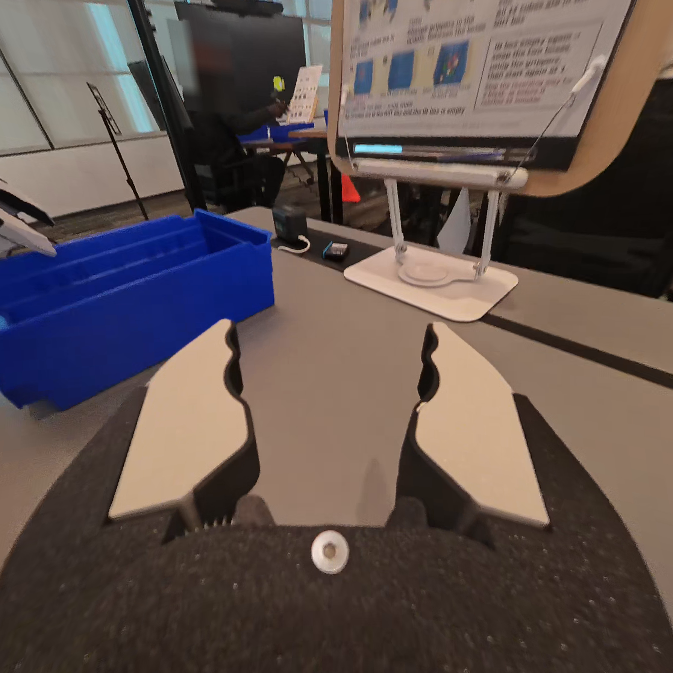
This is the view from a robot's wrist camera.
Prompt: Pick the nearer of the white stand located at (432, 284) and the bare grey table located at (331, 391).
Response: the bare grey table

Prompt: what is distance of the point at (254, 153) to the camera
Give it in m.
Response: 2.664 metres

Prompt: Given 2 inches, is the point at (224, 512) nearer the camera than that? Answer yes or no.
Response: no

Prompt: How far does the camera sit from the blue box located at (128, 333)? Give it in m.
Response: 0.304 metres

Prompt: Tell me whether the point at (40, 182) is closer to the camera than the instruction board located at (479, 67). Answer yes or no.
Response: no

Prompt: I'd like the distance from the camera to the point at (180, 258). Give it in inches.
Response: 19.6 inches

